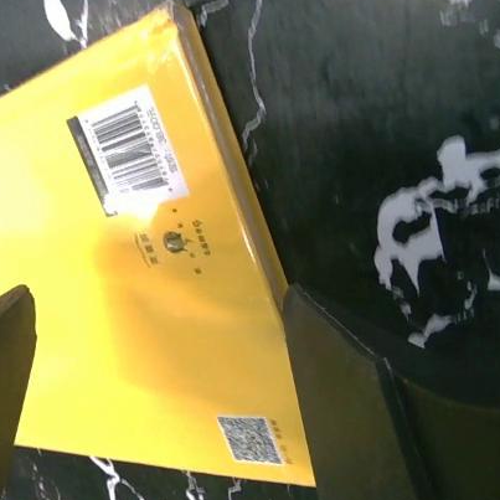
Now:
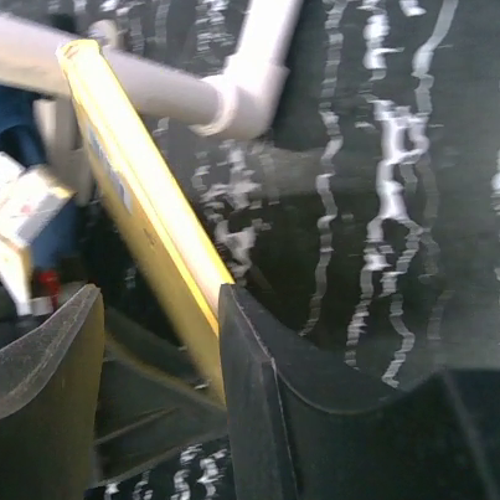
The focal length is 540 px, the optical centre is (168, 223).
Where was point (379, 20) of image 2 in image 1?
out of view
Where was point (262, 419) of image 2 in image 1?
on the gripper
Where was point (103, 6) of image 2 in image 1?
out of view
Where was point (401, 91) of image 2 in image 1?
out of view
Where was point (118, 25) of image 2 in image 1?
out of view
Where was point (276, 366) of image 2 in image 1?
on the gripper
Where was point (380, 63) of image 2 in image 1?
out of view
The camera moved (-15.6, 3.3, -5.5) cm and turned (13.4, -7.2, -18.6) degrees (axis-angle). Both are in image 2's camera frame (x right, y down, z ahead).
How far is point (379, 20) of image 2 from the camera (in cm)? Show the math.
Match in image 1: out of view, so can't triangulate
Depth by eye ≈ 28.6 cm
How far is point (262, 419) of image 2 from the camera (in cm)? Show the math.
Match in image 1: it moves with the camera, so can't triangulate
Depth by eye ≈ 8.0 cm
